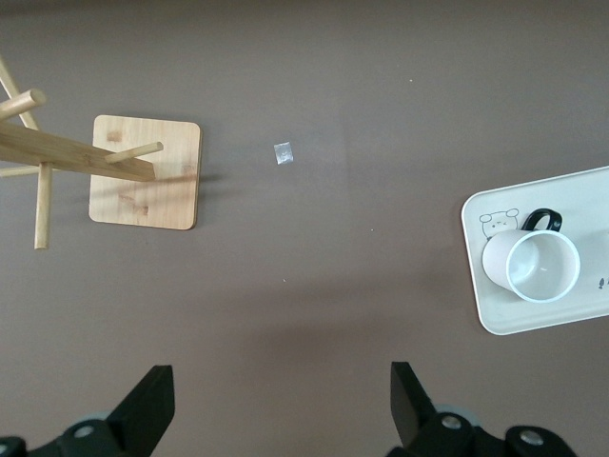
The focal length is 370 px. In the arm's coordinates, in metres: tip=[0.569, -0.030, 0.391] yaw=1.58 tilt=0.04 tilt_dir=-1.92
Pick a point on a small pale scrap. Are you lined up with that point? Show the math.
Small pale scrap: at (282, 149)
Where the gripper would land: (310, 253)
Gap right in the image ~ -0.039 m
Gap up in the image ~ 0.157 m
Image right, in the arm's axes = (cos(yaw), sin(yaw)) = (cos(1.58), sin(1.58)) = (-0.009, 1.000)
Image up, in the arm's axes = (-sin(yaw), cos(yaw)) = (-1.000, -0.009)
Move = gap right * image right + gap up * image up = -0.039 * (-0.009, 1.000) + 0.157 * (-1.000, -0.009) = (-0.157, -0.040) m
New position = tip + move = (0.569, -0.030) + (-0.157, -0.040) = (0.412, -0.070) m
Length of the move = sqrt((-0.157)**2 + (-0.040)**2) = 0.162 m
Lined up (within 0.02 m)? 0.162 >= 0.02, so no
